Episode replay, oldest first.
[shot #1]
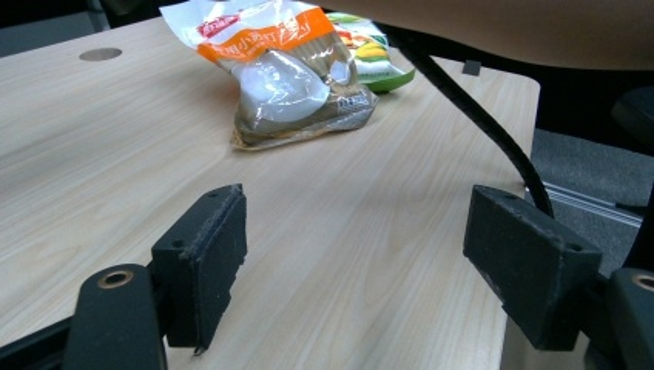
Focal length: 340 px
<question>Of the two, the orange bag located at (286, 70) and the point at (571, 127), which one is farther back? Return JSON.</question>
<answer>{"answer": "point at (571, 127)"}</answer>
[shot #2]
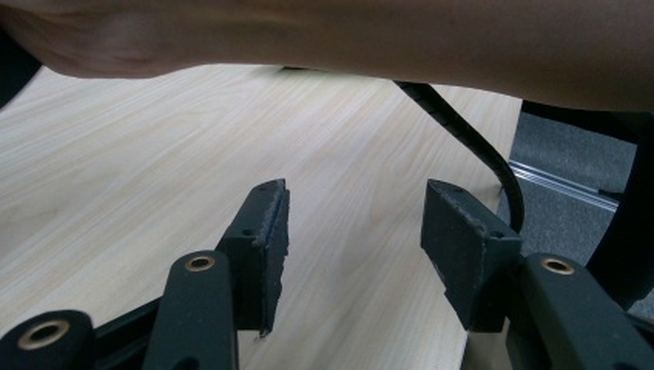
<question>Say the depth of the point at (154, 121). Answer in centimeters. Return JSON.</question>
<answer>{"answer_cm": 27.3}</answer>
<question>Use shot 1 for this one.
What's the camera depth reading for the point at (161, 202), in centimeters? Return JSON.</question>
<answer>{"answer_cm": 23.4}</answer>
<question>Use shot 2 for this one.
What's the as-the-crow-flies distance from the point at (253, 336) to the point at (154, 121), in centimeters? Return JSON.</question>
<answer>{"answer_cm": 20.1}</answer>
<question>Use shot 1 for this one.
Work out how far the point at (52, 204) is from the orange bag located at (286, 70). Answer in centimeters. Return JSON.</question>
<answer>{"answer_cm": 21.1}</answer>
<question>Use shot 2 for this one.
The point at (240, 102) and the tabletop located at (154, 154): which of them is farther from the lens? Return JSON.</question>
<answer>{"answer": "point at (240, 102)"}</answer>
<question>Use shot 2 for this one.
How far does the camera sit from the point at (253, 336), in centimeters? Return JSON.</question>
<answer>{"answer_cm": 15.7}</answer>
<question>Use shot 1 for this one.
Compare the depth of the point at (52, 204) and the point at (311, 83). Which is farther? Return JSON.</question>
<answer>{"answer": "point at (311, 83)"}</answer>
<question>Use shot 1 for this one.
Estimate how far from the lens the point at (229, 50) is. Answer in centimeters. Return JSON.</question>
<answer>{"answer_cm": 32.7}</answer>
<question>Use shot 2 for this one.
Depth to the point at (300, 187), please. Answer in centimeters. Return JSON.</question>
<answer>{"answer_cm": 23.1}</answer>
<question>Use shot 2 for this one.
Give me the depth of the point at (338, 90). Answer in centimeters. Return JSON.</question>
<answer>{"answer_cm": 33.2}</answer>
